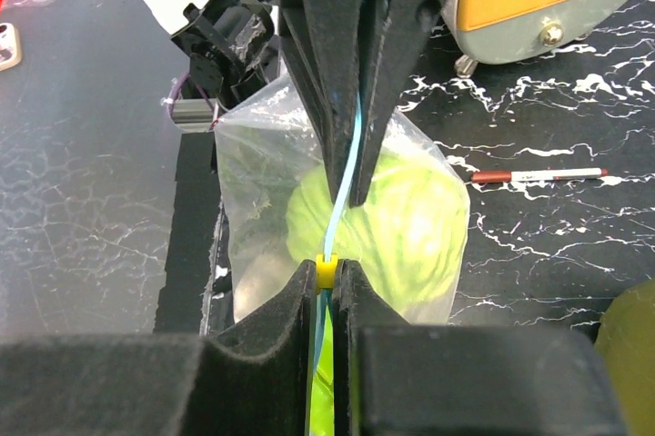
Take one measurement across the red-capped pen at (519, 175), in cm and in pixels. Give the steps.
Physical size ≈ 14.2 cm
Edges: (471, 177), (607, 174)
Size in pixels = √((607 - 471)² + (177 - 174)²) = 136 px
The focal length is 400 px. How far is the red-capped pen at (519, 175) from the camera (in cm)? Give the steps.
Depth = focal length × physical size / size in pixels = 400 × 14.2 / 136 = 41.8 cm
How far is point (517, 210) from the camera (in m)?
0.413
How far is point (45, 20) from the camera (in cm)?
55.9
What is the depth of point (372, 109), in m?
0.142
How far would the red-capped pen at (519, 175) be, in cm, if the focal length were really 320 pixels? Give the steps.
Depth = focal length × physical size / size in pixels = 320 × 14.2 / 136 = 33.4 cm
